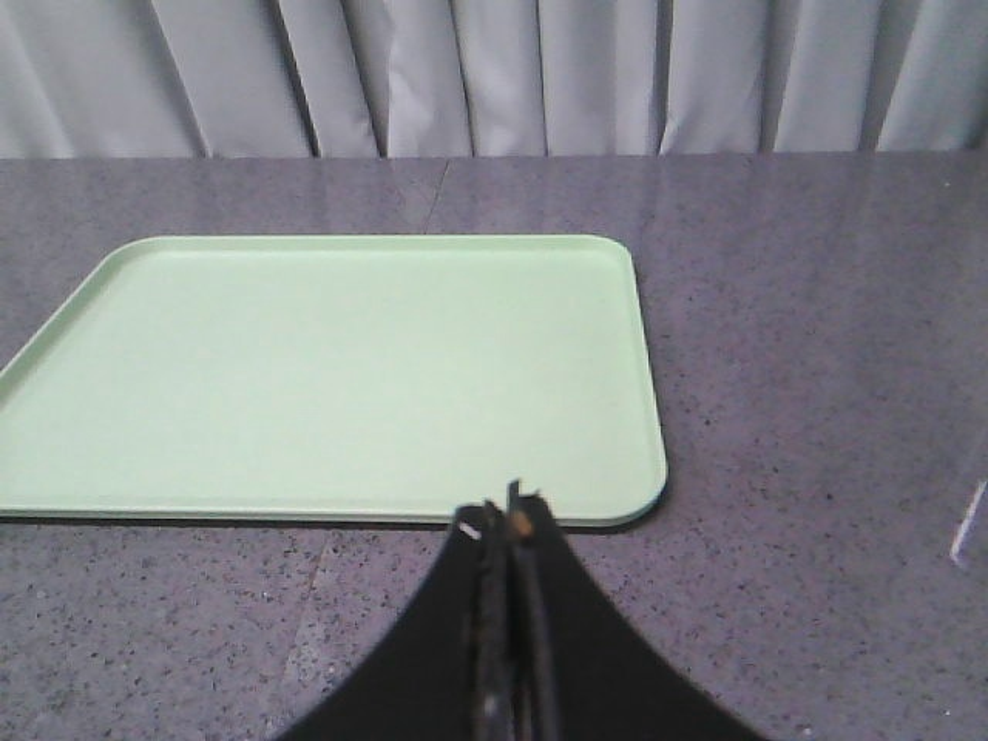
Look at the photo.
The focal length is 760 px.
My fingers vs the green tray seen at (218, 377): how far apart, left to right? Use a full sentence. Lining my fingers up with the green tray seen at (218, 377) takes a sideways move of 165 millimetres left.
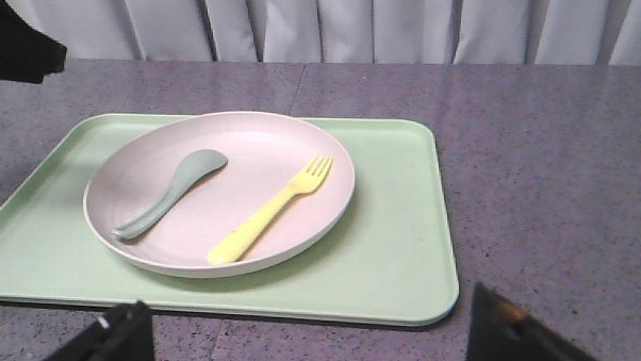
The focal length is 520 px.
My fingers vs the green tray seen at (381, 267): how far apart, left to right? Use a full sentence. Lining my fingers up with the green tray seen at (381, 267) takes a sideways move of 58 millimetres right.
